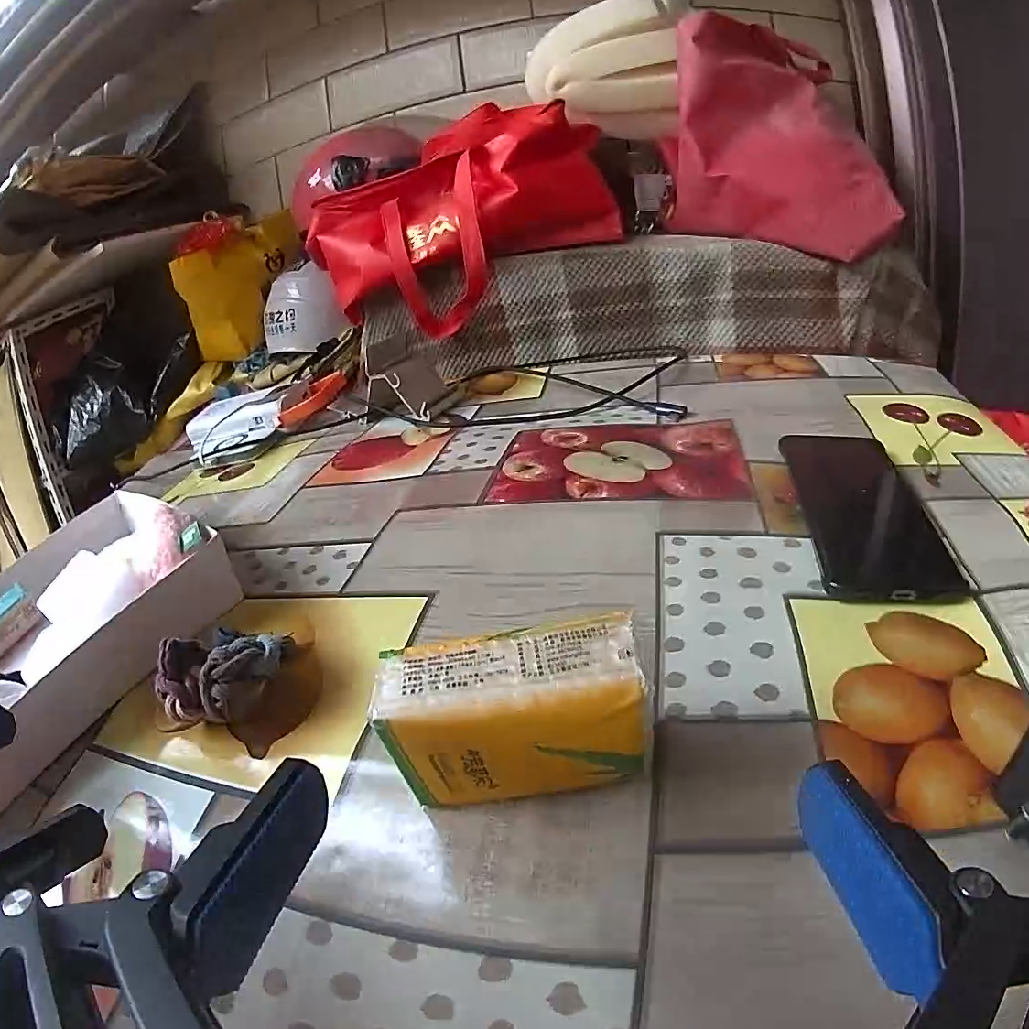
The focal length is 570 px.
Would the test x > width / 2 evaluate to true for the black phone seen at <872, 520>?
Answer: yes
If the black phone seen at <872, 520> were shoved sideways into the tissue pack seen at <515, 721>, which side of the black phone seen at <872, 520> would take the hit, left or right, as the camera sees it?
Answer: left
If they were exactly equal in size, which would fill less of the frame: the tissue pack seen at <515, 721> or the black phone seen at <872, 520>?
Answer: the black phone
